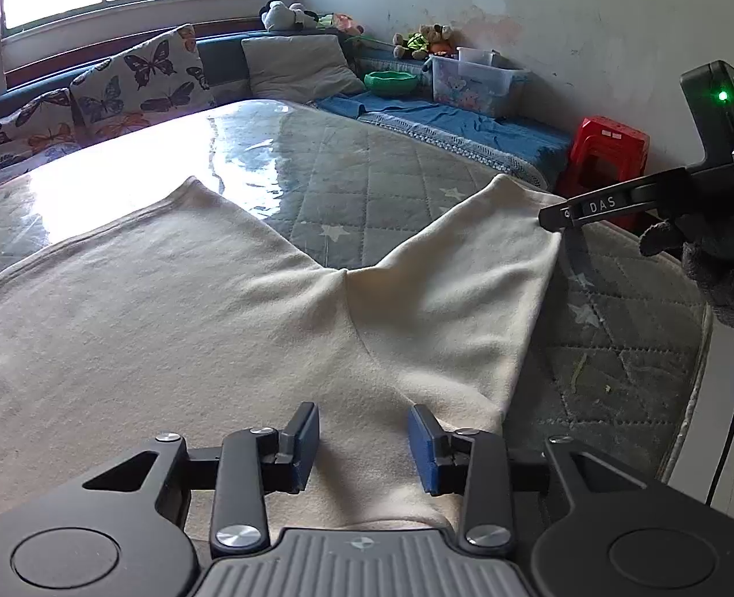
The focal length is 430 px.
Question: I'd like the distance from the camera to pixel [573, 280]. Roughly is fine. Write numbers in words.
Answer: twenty-eight centimetres

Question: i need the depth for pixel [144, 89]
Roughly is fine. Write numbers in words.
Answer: one hundred forty-six centimetres

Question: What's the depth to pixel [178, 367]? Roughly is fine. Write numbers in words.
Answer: nineteen centimetres

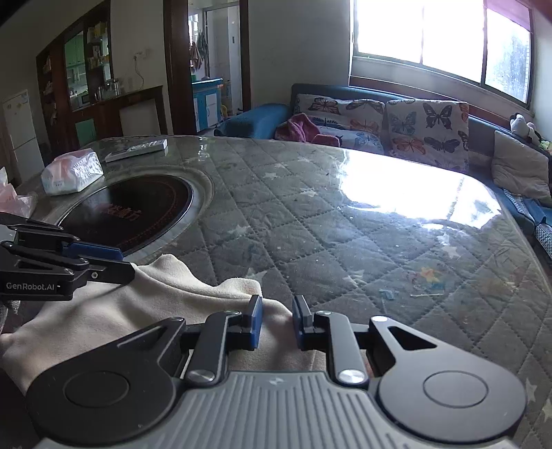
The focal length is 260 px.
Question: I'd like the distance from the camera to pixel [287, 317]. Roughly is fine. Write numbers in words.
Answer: fifteen centimetres

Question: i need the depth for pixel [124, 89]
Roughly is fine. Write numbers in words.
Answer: two hundred four centimetres

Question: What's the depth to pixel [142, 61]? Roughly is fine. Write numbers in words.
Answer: one hundred eighty-four centimetres

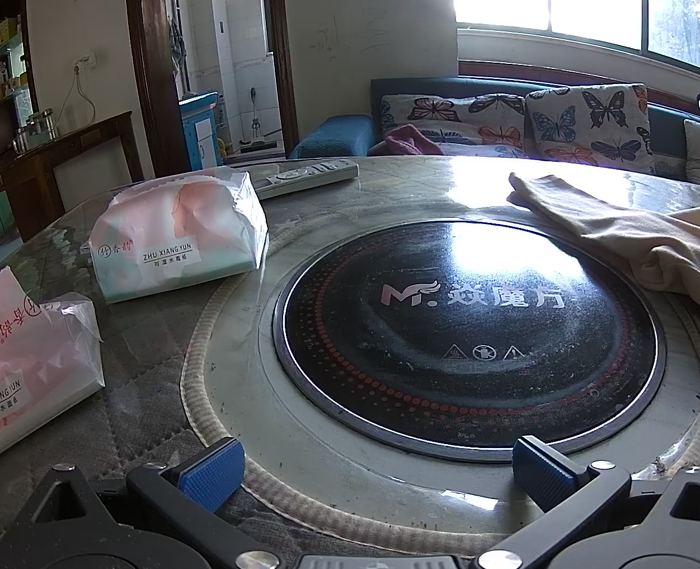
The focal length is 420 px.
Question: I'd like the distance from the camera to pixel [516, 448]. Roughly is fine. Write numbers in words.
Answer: thirteen centimetres

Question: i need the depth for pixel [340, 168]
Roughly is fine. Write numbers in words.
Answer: forty-four centimetres

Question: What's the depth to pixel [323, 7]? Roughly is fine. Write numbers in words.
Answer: one hundred sixty-two centimetres

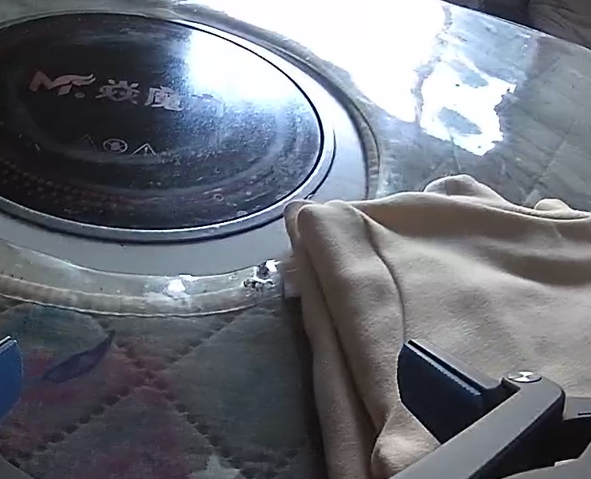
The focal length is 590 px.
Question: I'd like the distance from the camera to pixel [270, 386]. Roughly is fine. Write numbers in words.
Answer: twenty centimetres

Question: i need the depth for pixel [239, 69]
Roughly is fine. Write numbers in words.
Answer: thirty-seven centimetres

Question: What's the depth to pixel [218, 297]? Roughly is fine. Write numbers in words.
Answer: twenty-two centimetres

